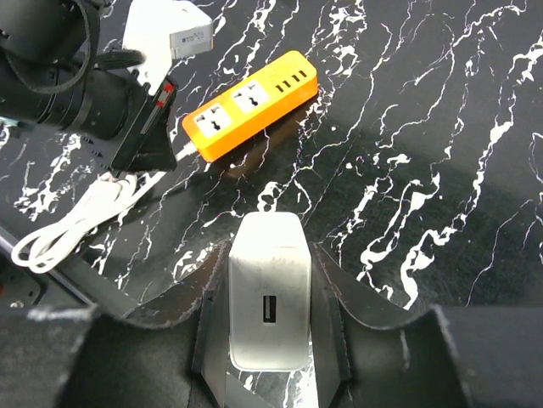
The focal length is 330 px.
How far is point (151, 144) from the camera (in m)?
0.317
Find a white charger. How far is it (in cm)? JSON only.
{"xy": [270, 257], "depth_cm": 12.3}
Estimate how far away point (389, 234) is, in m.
0.341
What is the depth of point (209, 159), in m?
0.379
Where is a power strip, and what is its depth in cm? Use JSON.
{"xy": [277, 88], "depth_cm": 36.9}
